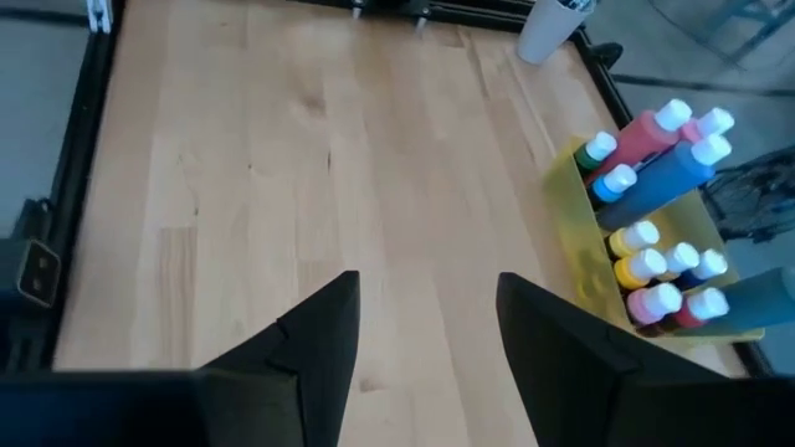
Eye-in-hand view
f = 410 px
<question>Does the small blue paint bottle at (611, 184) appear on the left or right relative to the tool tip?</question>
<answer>right</answer>
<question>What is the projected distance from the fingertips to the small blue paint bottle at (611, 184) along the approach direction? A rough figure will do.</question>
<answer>0.35 m</answer>
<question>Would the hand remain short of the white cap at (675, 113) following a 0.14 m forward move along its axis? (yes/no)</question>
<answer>yes</answer>
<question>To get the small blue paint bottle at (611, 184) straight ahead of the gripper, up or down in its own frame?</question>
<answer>down</answer>
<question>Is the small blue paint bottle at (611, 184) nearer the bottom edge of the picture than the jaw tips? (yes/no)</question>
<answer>no</answer>
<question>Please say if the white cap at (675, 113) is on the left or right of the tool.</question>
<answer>right</answer>
